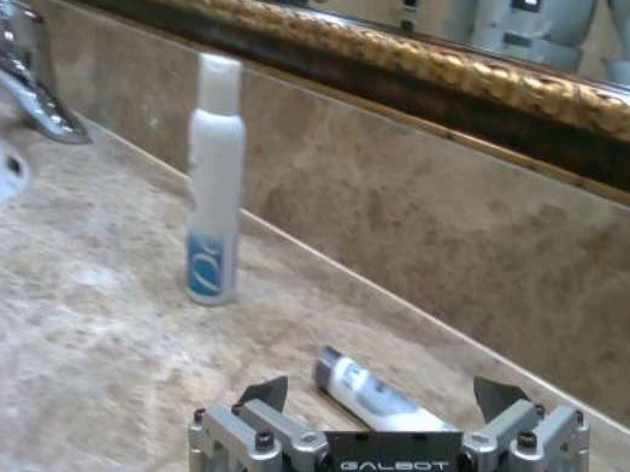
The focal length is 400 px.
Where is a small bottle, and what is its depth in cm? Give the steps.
Pixel: (213, 181)
Opposite edges: (190, 178), (242, 180)
Size in pixels = √((242 − 190)² + (180 − 178)²) = 52 px
Real size ≈ 3.6 cm
Depth = focal length × real size / size in pixels = 400 × 3.6 / 52 = 27.7 cm
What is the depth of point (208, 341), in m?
0.278
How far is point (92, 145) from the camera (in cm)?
54.0
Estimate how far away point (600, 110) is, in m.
0.270
